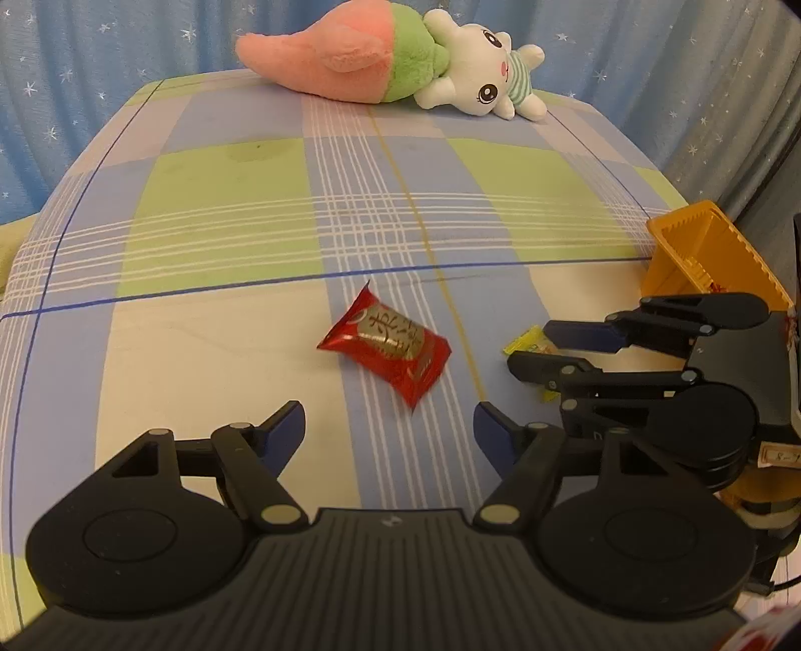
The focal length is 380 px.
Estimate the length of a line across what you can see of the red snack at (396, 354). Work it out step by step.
Real span ≈ 6.0 cm
Opposite edges: (343, 316), (434, 381)
Apparent span = √((434 − 343)² + (381 − 316)²) = 112 px
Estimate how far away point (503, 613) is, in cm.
3.8
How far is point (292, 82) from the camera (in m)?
0.36
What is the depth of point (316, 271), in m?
0.24
